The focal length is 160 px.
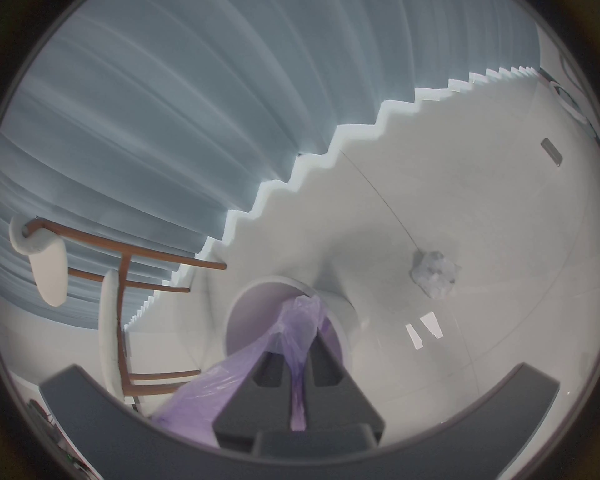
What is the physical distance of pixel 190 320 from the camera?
2.268 feet

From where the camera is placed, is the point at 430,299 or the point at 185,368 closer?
the point at 430,299

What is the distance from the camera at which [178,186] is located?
47.1cm

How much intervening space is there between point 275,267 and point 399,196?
0.432 metres

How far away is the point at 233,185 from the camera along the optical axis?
525 mm

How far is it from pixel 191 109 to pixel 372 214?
553 millimetres

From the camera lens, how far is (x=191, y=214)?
532mm

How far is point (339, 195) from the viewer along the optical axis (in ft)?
1.560

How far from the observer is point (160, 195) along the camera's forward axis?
422 mm

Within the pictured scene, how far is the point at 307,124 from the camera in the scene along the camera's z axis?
40.6 cm

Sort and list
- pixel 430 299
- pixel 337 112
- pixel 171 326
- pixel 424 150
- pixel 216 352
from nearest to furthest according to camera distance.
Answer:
1. pixel 430 299
2. pixel 424 150
3. pixel 337 112
4. pixel 216 352
5. pixel 171 326

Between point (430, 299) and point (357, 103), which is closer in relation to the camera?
point (430, 299)

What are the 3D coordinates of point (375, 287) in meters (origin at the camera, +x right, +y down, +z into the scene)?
(0.190, 0.115, 0.369)

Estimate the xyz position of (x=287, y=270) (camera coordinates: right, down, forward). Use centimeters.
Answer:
(-3.7, 9.3, 50.2)

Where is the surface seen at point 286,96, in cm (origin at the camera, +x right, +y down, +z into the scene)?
(-3.2, -36.6, 32.3)

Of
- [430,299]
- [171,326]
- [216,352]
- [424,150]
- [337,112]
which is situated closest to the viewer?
[430,299]

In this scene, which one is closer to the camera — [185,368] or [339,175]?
[339,175]

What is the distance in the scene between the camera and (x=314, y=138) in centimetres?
45.2

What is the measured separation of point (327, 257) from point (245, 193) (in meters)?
0.380

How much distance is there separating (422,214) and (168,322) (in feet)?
4.556

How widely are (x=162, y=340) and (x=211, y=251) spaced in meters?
0.867

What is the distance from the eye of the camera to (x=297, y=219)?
1.733 feet

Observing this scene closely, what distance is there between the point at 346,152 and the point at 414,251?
1.254 ft
